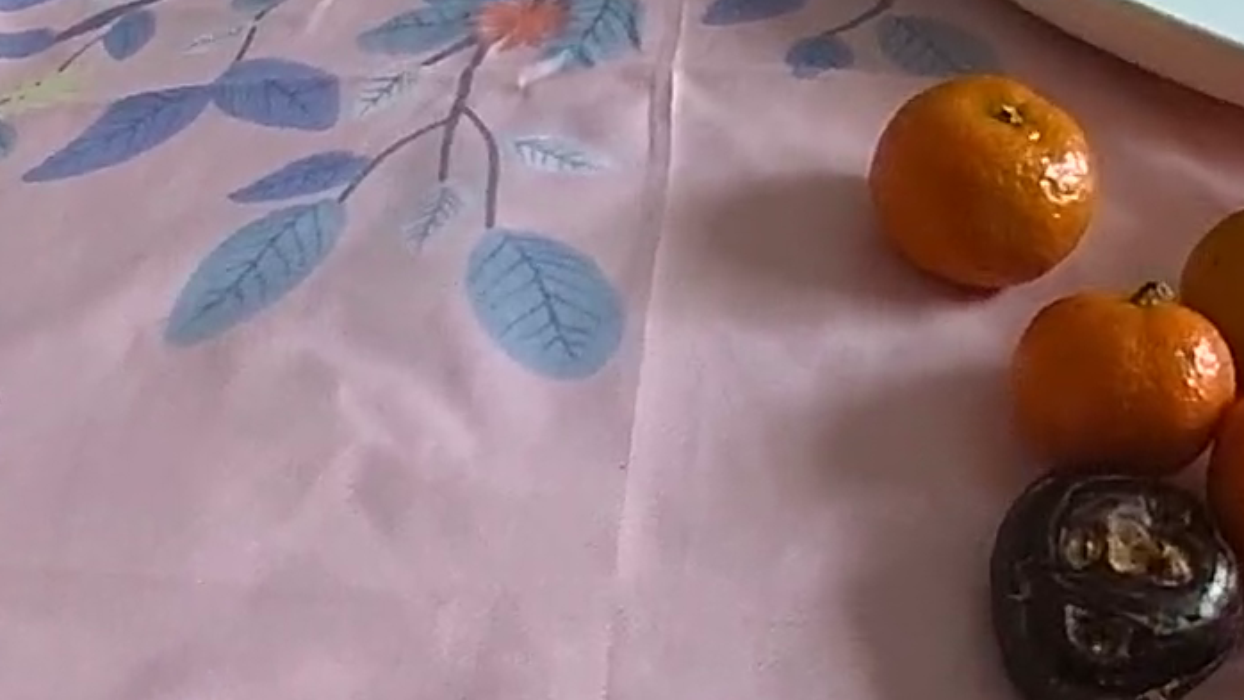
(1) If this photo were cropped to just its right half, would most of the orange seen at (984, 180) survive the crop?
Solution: Yes
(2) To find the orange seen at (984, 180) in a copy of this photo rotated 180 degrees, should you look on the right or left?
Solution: Left
